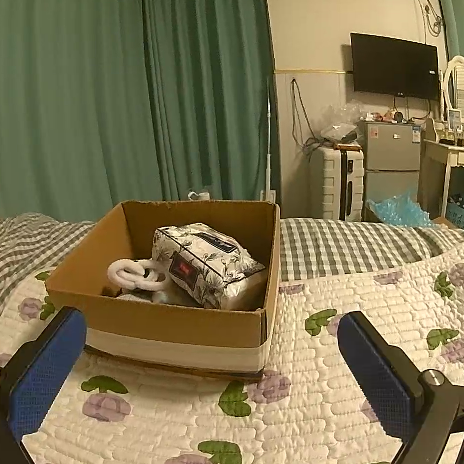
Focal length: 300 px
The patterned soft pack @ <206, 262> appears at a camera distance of 29 centimetres.
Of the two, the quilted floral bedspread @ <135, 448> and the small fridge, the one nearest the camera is the quilted floral bedspread.
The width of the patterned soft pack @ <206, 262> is 7 centimetres.
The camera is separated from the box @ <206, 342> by 24 centimetres.
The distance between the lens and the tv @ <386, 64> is 164 centimetres.
